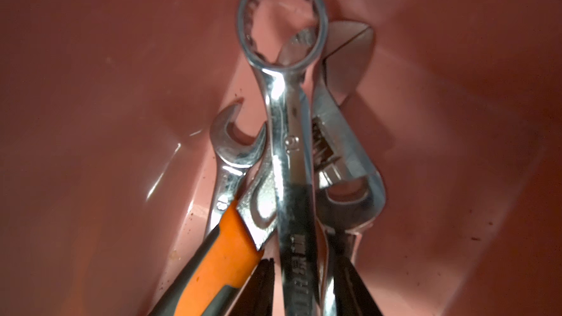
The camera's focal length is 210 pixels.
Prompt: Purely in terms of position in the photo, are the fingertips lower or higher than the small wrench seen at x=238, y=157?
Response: Lower

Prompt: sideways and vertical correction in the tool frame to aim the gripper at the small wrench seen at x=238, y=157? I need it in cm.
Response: Left by 2.8 centimeters, then up by 4.3 centimeters

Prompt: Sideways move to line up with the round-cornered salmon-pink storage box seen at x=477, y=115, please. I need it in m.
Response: Right by 0.074 meters

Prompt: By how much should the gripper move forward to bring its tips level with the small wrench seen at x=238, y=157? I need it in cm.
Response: Approximately 1.9 centimeters

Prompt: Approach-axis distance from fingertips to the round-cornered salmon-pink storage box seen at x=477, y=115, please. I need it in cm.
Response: Approximately 2.5 centimeters

